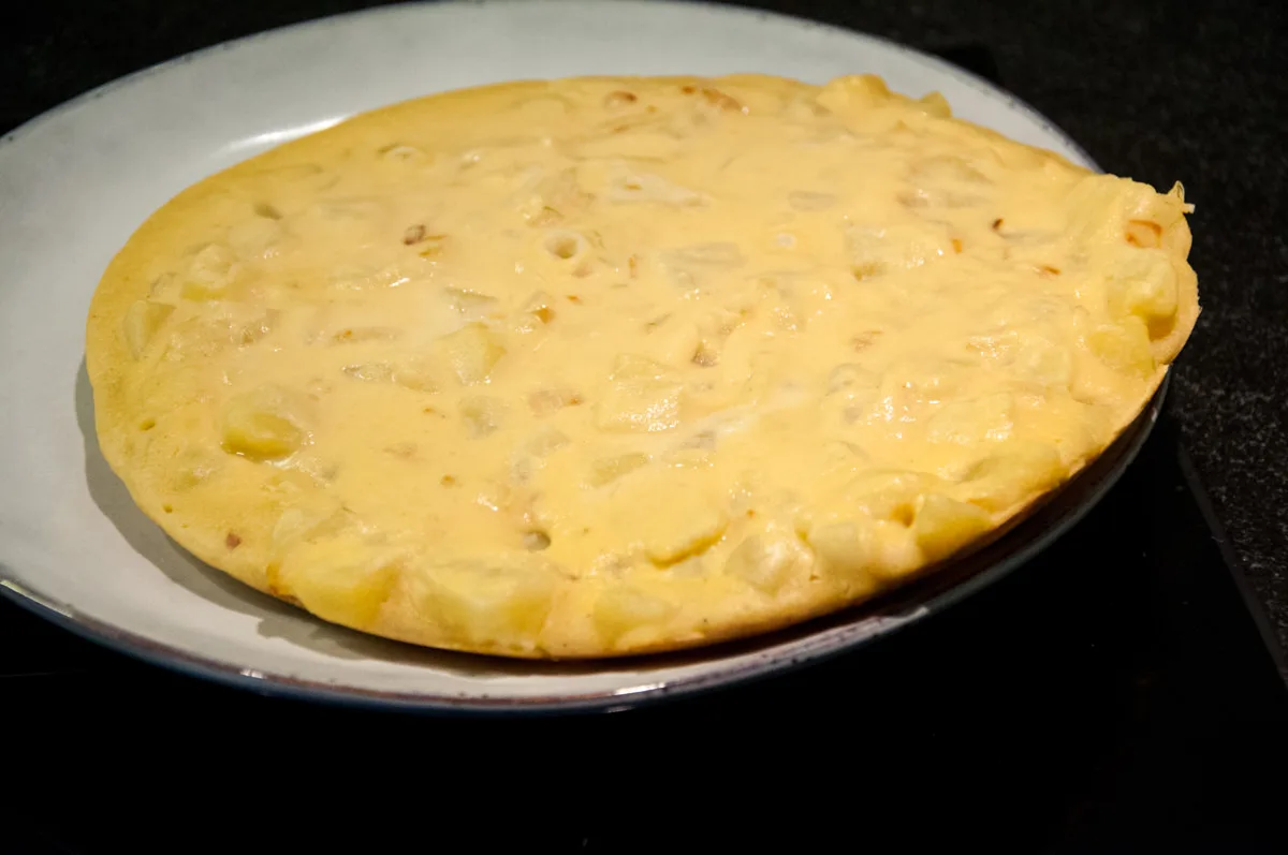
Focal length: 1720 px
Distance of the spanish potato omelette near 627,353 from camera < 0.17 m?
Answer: no
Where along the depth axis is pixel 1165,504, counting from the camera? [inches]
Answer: Somewhere near 15.0 in.
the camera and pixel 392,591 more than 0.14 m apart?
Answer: yes
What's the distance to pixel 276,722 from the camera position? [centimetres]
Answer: Depth: 33.7 cm.
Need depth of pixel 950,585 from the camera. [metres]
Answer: Estimated at 0.314 m.
